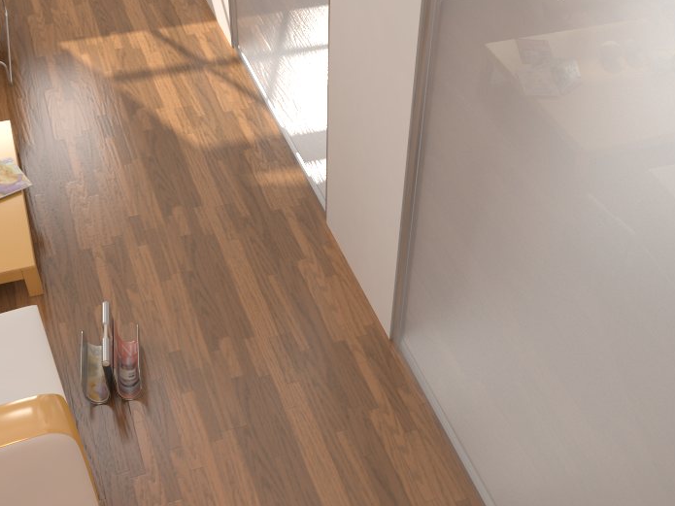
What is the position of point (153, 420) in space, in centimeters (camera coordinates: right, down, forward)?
(-62, 56, 289)

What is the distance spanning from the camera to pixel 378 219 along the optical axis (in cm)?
300

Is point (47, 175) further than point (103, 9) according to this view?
No

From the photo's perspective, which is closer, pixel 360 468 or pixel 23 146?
pixel 360 468

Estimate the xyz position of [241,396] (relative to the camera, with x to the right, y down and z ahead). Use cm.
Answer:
(-33, 50, 297)

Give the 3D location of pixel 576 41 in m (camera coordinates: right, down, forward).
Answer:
(0.47, -0.41, 1.69)

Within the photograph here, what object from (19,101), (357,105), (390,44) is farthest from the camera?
(19,101)

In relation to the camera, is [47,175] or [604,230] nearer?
[604,230]

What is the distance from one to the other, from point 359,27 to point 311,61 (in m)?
0.68

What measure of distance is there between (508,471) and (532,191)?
0.90m

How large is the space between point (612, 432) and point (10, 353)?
177 cm

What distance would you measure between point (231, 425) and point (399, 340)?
2.25 feet

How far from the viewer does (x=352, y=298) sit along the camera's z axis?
333 centimetres

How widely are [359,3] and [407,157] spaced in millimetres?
520

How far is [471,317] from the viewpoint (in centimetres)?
246

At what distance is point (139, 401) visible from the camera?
9.66 ft

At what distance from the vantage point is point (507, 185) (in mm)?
2086

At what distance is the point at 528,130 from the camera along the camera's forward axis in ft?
6.35

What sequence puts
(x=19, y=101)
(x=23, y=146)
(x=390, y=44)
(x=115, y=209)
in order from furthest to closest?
(x=19, y=101)
(x=23, y=146)
(x=115, y=209)
(x=390, y=44)

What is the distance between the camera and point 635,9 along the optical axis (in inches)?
59.1

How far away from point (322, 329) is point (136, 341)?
0.68 metres

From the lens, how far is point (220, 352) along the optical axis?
10.2ft

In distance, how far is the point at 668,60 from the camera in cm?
145
